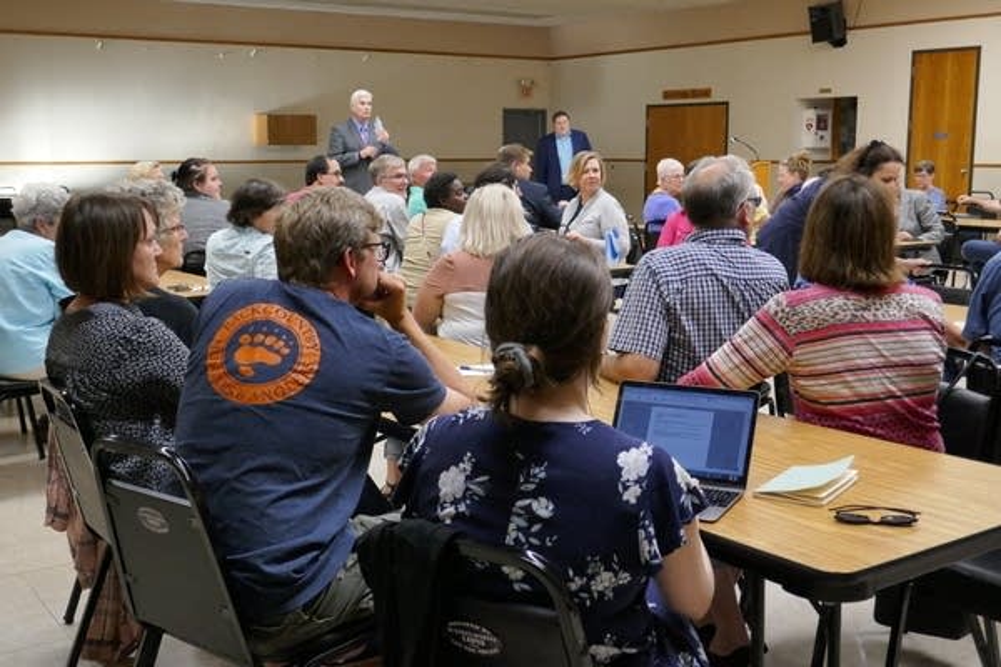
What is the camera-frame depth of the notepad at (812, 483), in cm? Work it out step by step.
Edge pixels: (754, 493), (858, 475)
True span across the line of sight: about 20.3 cm
Apparent span = sqrt((858 - 754)^2 + (493 - 475)^2) = 106 px
Focal length: about 1090 px
Distance = focal length * true span / apparent span = 1090 * 20.3 / 106 = 208.7 cm
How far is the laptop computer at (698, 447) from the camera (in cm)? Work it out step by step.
Edge pixels: (612, 425), (756, 425)
True span across the line of sight: about 27.9 cm
Apparent span = 756 - 612 = 144 px
Distance = focal length * true span / apparent span = 1090 * 27.9 / 144 = 211.2 cm
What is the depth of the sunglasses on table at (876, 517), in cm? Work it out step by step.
Edge pixels: (833, 513), (919, 518)
True span across the line of sight: about 15.3 cm
Apparent span = sqrt((919 - 833)^2 + (518 - 513)^2) = 86 px
Distance = focal length * true span / apparent span = 1090 * 15.3 / 86 = 193.9 cm
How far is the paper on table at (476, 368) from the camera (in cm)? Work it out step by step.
Edge pixels: (458, 370), (493, 369)
True span across the line of sight: about 10.2 cm
Apparent span = sqrt((493 - 458)^2 + (370 - 369)^2) = 35 px
Distance = focal length * true span / apparent span = 1090 * 10.2 / 35 = 317.7 cm
